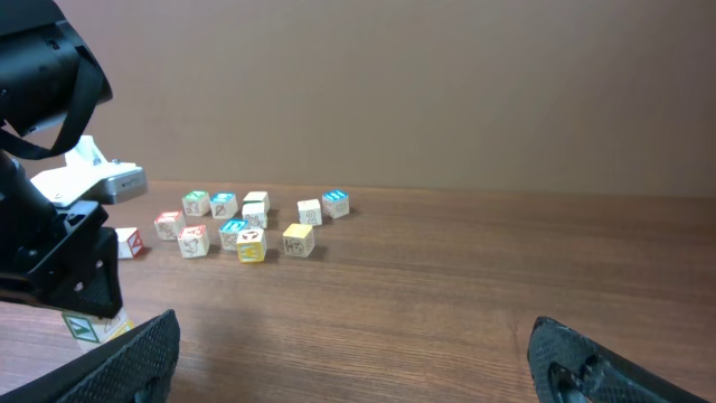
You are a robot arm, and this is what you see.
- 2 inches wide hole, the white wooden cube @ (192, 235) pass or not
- Yes.
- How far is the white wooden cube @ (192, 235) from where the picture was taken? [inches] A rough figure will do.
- Estimated at 18 inches.
